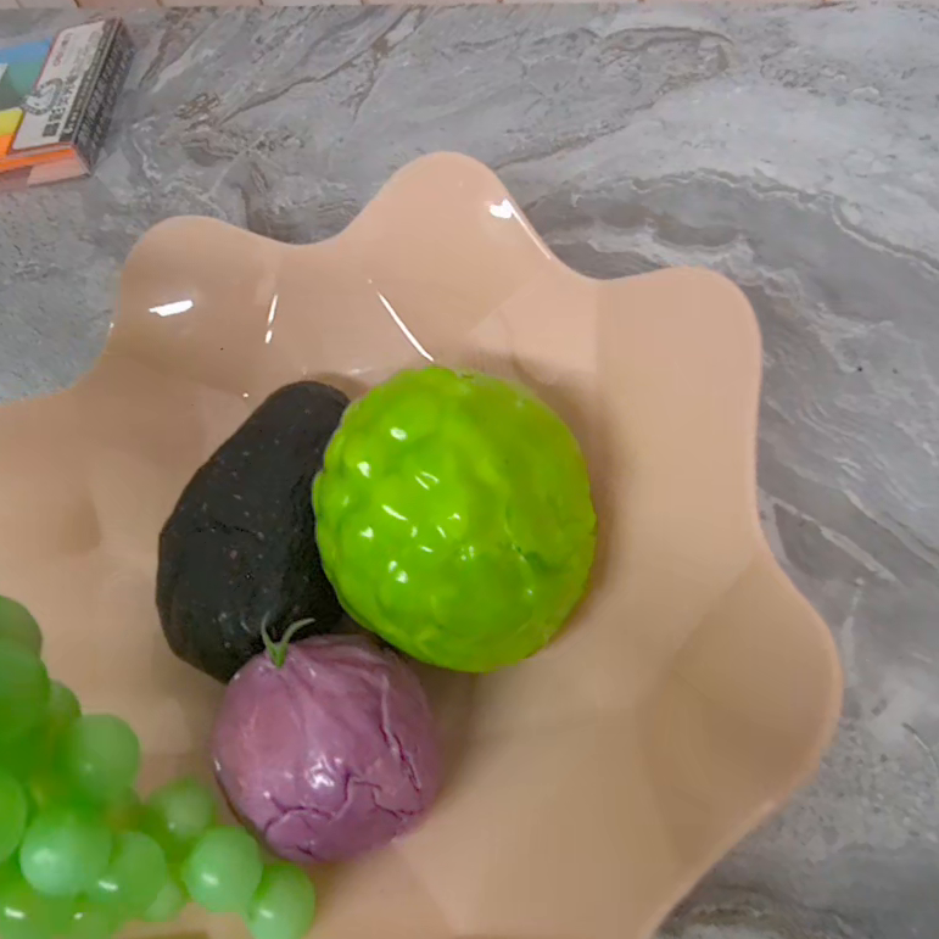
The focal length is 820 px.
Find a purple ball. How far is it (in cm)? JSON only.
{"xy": [322, 730], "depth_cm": 19.4}
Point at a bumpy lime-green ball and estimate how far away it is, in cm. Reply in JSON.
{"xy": [452, 497], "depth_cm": 19.1}
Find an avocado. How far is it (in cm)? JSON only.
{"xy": [240, 573], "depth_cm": 22.7}
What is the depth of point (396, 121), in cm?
36.9
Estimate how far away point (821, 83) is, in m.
0.310
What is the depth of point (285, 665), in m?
0.203
